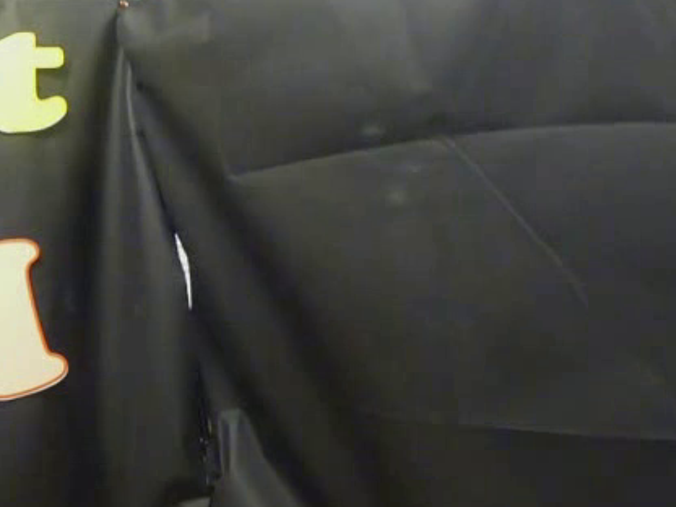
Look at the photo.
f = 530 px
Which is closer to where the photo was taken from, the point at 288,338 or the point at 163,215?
point at 288,338
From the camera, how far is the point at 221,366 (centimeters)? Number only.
86.0
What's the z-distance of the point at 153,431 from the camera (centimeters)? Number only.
84.1
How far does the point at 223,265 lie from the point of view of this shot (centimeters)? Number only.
82.2
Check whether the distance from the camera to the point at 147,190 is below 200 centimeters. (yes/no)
Yes.
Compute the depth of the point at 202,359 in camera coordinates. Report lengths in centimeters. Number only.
87.8
